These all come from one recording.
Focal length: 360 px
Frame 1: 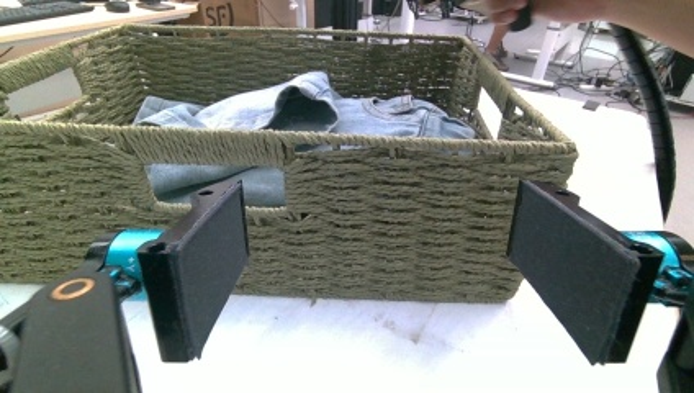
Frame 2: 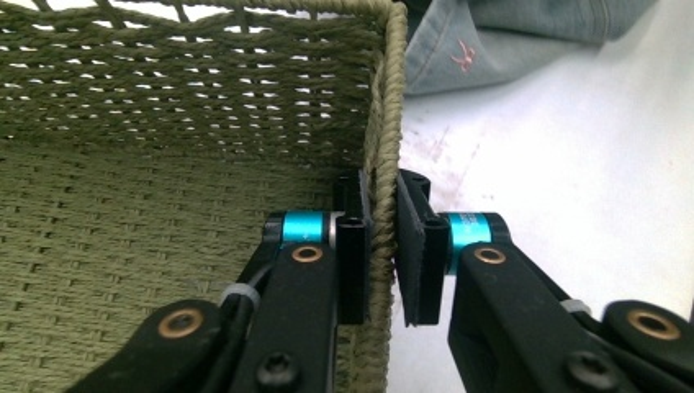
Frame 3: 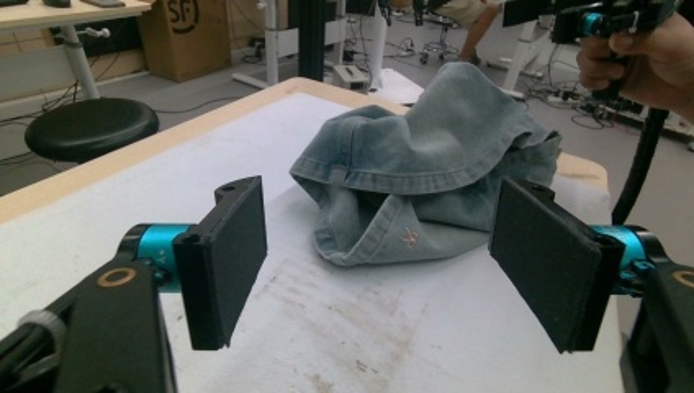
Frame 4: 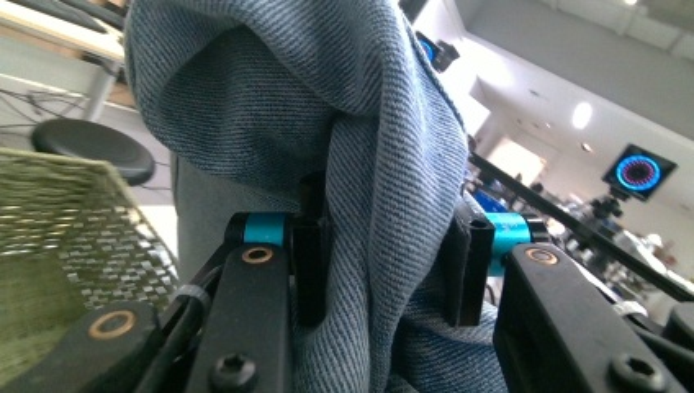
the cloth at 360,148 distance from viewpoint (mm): 81
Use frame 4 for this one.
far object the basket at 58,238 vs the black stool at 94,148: black stool
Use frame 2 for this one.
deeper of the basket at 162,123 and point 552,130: point 552,130
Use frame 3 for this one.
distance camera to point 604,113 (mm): 2504
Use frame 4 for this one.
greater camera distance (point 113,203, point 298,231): point 113,203
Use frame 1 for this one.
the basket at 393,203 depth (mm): 200
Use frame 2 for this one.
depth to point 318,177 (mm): 221
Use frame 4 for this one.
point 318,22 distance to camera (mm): 77
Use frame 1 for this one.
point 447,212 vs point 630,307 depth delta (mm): 136
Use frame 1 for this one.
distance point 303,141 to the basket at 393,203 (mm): 61
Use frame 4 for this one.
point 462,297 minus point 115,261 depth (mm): -243
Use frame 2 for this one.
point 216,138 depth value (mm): 205
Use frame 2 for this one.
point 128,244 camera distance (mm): 204
